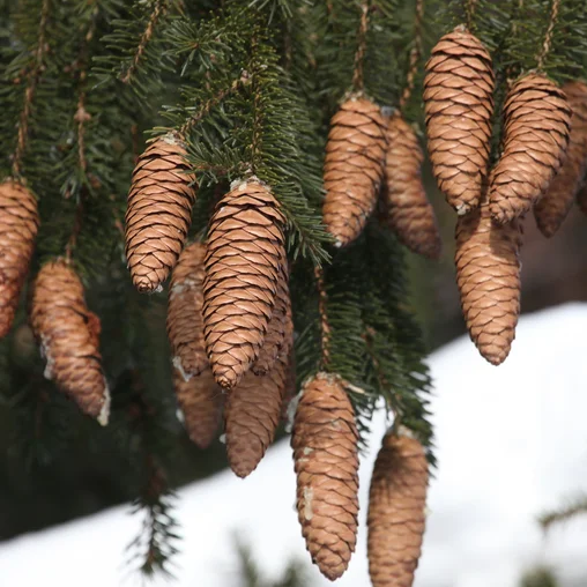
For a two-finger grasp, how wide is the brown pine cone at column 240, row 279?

~0.039 m

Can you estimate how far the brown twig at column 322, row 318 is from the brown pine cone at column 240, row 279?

~0.172 m

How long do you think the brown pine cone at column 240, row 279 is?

~0.117 m

